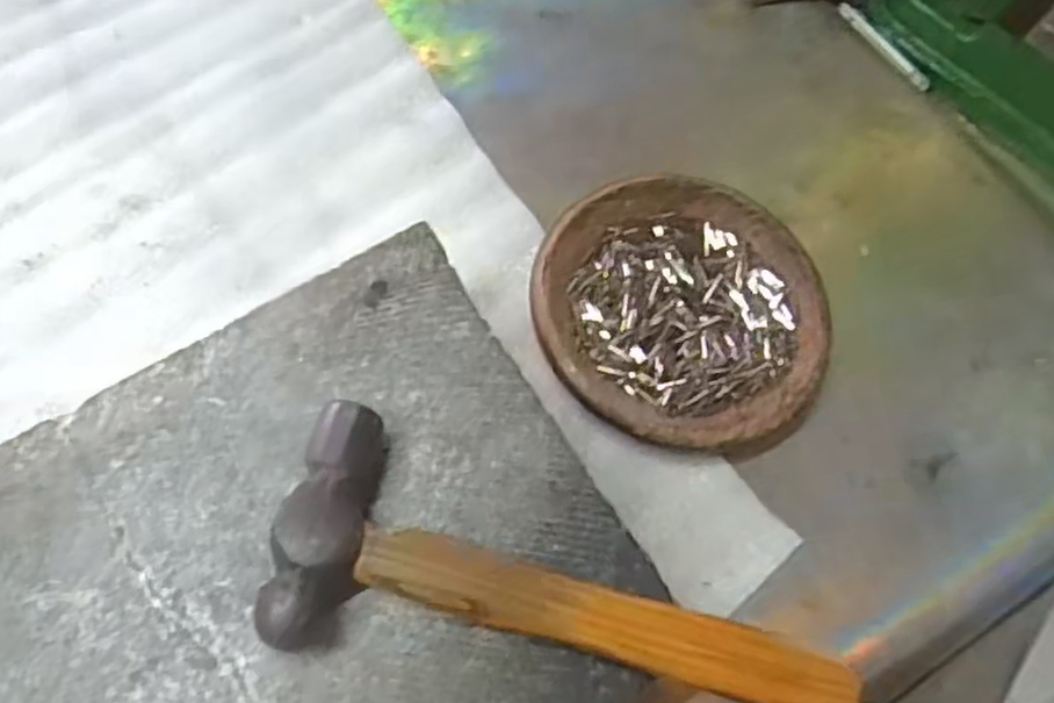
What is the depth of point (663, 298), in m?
0.310
